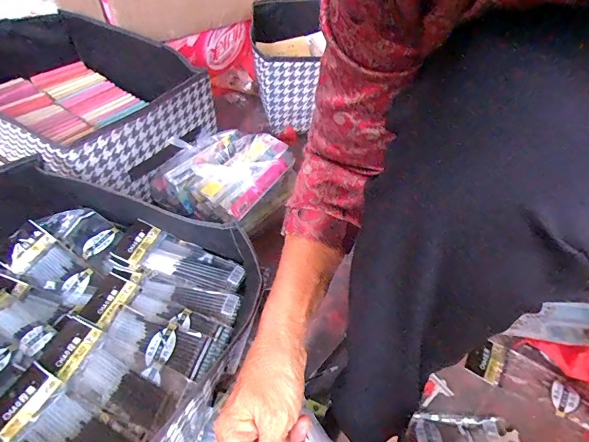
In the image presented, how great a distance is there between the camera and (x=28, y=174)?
1.507 feet

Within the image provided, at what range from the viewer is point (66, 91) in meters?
0.725

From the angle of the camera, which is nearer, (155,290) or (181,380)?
(181,380)

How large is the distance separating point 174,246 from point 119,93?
1.394 feet

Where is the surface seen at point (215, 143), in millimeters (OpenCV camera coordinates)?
(-140, -138, 627)

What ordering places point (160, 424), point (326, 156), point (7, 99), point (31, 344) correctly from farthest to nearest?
1. point (7, 99)
2. point (31, 344)
3. point (160, 424)
4. point (326, 156)

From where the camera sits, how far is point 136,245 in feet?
1.643

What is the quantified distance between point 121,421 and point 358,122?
0.383 meters

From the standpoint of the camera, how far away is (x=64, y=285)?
0.473m

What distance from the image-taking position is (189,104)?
1.959 ft

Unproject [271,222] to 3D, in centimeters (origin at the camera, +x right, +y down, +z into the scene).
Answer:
(-4.1, 0.2, 62.4)

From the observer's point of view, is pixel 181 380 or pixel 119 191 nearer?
pixel 181 380

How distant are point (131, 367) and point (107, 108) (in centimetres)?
53.5

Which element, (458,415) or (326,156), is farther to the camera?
(458,415)

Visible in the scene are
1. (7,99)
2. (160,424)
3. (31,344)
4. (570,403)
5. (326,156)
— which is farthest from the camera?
(7,99)

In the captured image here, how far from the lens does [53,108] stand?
67.9 centimetres

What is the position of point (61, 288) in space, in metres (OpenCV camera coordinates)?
(-0.312, 0.090, 0.473)

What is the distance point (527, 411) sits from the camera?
463mm

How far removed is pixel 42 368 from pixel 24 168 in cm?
24.9

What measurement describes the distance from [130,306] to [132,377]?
3.42 inches

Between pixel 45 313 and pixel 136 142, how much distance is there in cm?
26.6

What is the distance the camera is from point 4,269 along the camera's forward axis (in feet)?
1.551

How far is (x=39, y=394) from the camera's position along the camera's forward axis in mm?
372
